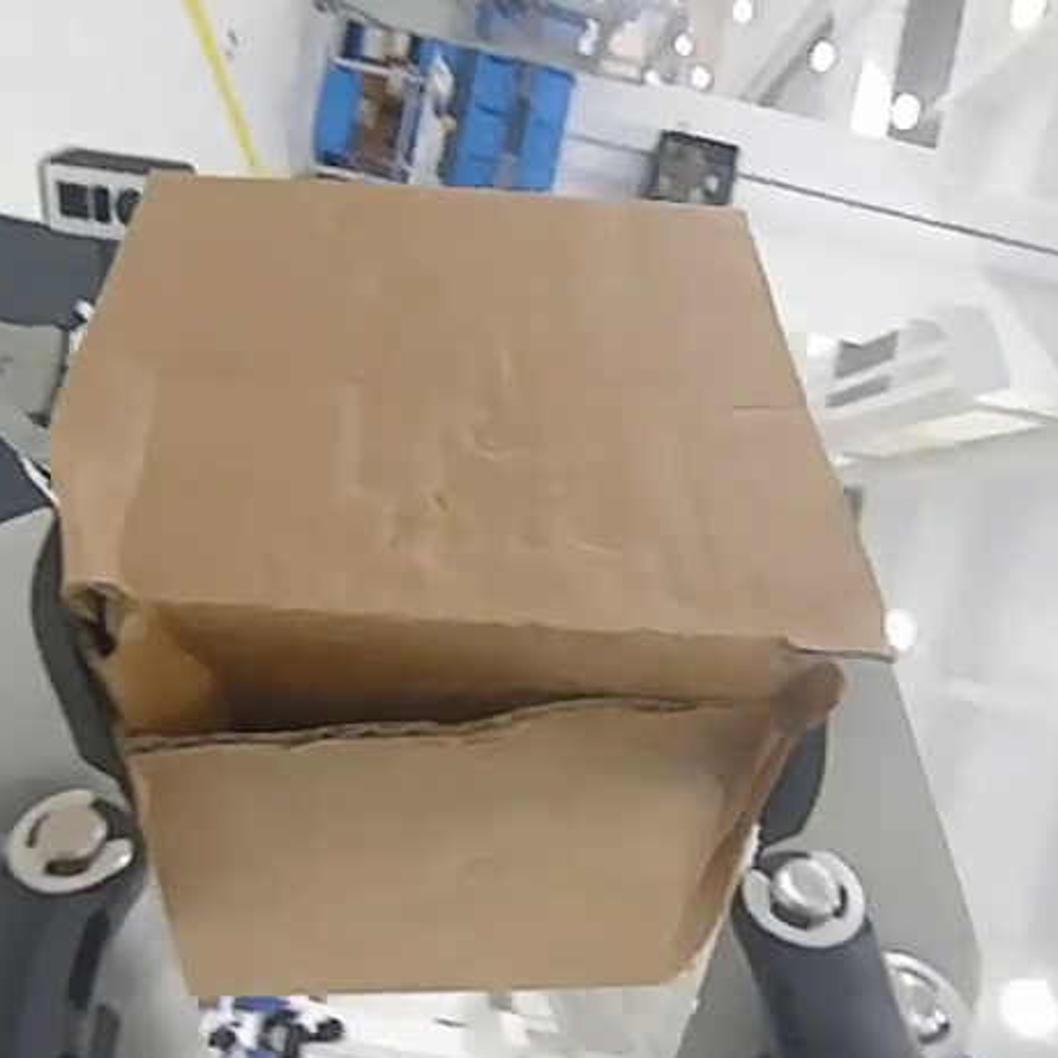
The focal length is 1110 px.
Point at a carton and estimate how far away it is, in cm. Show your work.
Pixel: (457, 480)
Edge pixels: (63, 586), (877, 586)
Size in the image = 877 - 63 = 814 px
Actual size ≈ 7.3 cm
Distance from the camera = focal length × actual size / size in the image = 1110 × 7.3 / 814 = 10.0 cm
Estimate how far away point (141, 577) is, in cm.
9.5
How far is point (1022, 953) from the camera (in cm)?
804.8
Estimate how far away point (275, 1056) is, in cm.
718.5
